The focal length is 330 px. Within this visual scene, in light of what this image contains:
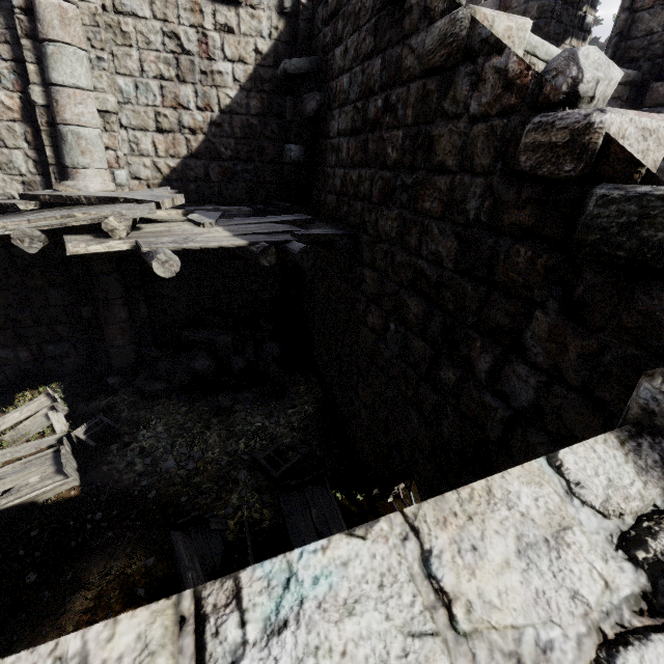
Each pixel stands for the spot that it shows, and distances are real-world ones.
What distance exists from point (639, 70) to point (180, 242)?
9.10 m

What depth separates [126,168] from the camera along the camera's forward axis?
7316mm

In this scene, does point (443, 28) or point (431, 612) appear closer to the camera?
point (431, 612)

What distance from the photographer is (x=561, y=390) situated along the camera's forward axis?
8.53 feet

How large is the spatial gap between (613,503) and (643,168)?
2203 mm

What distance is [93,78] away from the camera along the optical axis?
6.34 metres

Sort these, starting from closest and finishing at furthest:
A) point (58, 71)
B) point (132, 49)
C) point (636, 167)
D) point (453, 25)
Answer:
point (636, 167) < point (453, 25) < point (58, 71) < point (132, 49)

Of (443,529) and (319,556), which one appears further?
(443,529)

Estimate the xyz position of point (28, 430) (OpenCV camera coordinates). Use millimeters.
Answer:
(-6409, 2071, 7012)

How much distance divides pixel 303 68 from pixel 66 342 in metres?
8.45

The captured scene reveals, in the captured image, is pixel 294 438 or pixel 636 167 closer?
pixel 636 167

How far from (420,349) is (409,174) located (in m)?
2.19

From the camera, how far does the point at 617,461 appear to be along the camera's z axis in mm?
937

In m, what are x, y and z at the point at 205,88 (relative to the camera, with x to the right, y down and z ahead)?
(-2.73, -5.27, 7.19)

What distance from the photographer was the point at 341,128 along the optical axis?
5.91 metres

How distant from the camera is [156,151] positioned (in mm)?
7371

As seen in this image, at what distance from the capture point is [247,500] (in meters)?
5.98

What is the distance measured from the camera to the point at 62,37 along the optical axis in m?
5.77

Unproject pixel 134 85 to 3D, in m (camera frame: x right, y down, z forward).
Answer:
(-4.04, -5.04, 6.79)

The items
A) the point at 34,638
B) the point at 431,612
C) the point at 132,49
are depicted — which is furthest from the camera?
the point at 132,49

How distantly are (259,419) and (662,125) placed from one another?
7381mm

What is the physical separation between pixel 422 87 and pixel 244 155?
17.8 feet

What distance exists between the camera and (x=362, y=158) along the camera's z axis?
17.2 ft
